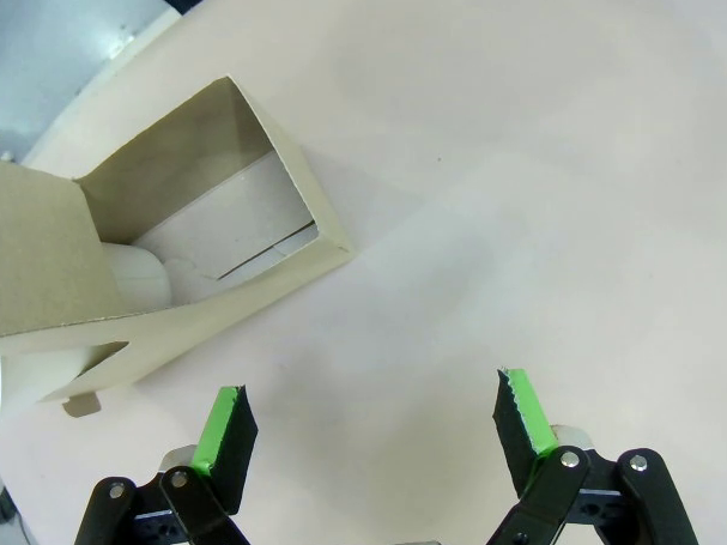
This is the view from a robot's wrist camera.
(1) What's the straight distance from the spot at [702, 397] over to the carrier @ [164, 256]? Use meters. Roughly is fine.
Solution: Around 0.36 meters.
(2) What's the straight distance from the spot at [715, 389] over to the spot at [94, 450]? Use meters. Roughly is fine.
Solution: Around 0.44 meters.
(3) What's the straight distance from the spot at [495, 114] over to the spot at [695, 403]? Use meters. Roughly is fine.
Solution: Around 0.22 meters.
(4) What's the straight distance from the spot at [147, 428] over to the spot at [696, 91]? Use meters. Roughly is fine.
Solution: Around 0.45 meters.
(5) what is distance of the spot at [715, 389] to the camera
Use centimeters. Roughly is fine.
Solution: 20 centimeters from the camera.
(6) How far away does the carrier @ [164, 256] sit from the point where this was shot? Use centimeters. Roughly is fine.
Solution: Somewhere near 26 centimeters.
